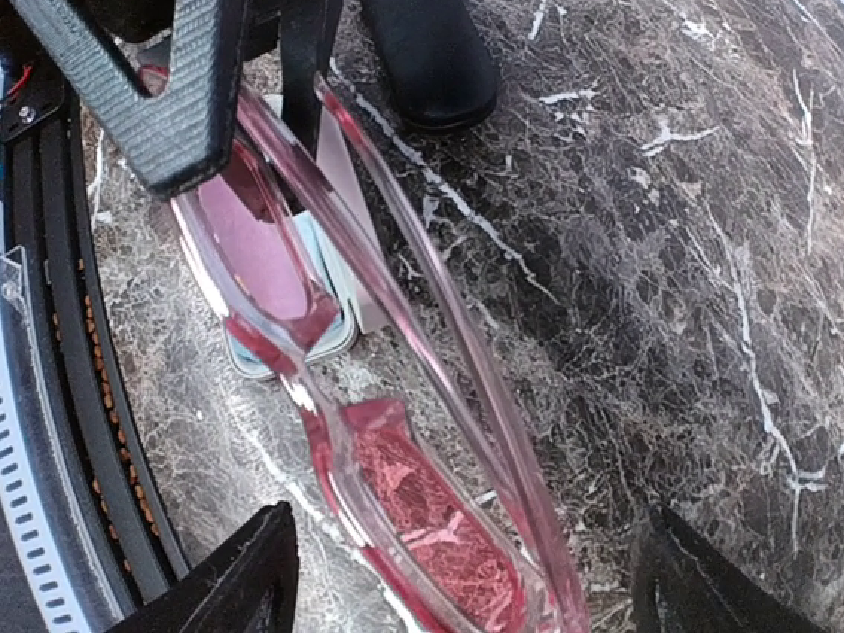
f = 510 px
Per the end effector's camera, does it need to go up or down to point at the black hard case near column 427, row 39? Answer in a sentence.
Shift up.
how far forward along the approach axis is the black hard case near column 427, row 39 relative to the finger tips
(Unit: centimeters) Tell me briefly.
25.2 centimetres more.
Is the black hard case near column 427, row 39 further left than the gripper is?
Yes.
